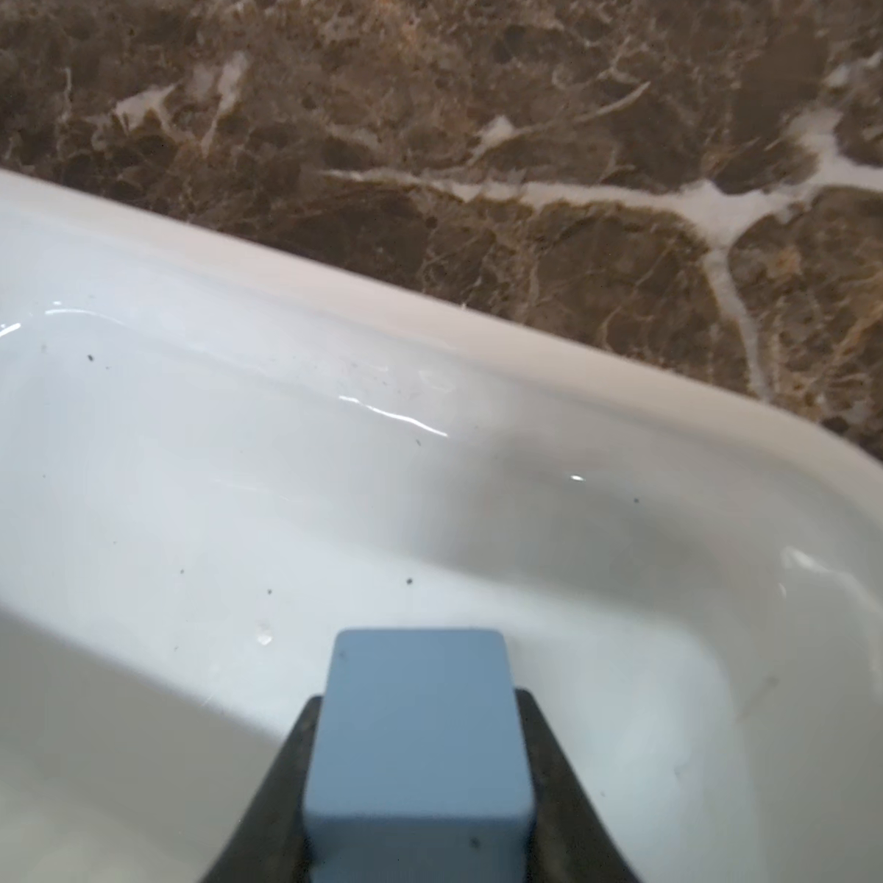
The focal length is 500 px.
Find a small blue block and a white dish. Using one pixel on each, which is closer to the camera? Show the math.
Small blue block: at (418, 792), depth ≈ 6.4 cm
White dish: at (99, 449), depth ≈ 14.4 cm
Depths: 6.4 < 14.4
Answer: small blue block
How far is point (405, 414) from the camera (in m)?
0.127
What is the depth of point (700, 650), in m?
0.118
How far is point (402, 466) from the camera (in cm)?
12.8
